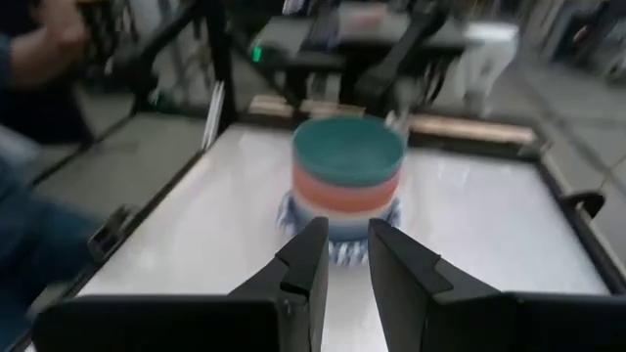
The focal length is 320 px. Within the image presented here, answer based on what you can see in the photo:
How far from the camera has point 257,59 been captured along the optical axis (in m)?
0.79

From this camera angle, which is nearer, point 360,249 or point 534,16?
point 360,249

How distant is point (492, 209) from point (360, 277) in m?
0.34

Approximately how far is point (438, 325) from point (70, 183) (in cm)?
228.5

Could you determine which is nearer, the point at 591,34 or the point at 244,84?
the point at 244,84

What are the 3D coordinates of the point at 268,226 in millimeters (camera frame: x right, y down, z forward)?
(-85, 86, 560)

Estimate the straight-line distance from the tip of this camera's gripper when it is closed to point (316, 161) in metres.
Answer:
0.35

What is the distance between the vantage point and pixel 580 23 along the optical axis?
3916 millimetres

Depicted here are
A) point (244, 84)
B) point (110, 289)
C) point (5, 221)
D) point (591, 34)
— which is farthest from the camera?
point (591, 34)

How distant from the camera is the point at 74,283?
0.44 m

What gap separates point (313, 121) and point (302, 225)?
15.6cm

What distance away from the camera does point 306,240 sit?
8.5cm

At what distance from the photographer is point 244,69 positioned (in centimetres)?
79.7

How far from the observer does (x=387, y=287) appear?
8.8 centimetres

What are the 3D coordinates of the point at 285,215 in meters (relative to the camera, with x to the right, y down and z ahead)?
(-0.049, 0.059, 0.497)

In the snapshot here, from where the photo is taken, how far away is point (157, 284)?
44.8 centimetres

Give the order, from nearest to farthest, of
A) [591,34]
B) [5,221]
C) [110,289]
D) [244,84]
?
[110,289], [5,221], [244,84], [591,34]

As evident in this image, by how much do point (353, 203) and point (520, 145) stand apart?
65.0 cm

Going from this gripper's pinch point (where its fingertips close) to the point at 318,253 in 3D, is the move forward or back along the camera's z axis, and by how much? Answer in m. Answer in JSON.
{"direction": "back", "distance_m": 0.034}

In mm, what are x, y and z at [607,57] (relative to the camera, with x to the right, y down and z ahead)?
(3502, -1450, 3785)

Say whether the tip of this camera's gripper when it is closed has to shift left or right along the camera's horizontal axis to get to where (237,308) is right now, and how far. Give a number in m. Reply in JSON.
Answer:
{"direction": "left", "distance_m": 0.019}

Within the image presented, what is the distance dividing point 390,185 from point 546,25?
524.1cm

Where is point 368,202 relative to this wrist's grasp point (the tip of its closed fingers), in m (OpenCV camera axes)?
(0.056, 0.014, 0.304)

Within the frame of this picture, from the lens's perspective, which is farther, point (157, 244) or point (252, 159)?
point (252, 159)

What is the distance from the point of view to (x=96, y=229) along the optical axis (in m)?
0.46

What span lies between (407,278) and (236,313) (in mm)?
50

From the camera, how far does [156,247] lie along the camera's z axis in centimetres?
50.5
